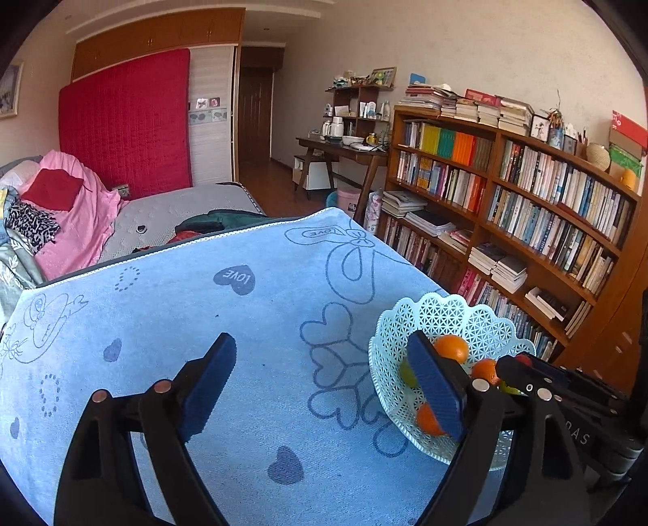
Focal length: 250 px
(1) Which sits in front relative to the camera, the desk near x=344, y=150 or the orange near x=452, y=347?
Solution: the orange
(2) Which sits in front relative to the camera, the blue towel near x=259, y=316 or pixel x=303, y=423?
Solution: pixel x=303, y=423
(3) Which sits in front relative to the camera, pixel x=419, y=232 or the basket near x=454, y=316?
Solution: the basket near x=454, y=316
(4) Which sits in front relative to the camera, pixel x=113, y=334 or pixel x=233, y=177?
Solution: pixel x=113, y=334
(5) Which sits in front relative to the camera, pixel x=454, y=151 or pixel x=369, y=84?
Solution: pixel x=454, y=151
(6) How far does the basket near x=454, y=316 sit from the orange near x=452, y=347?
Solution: 52 mm
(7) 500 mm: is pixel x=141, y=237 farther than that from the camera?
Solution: yes
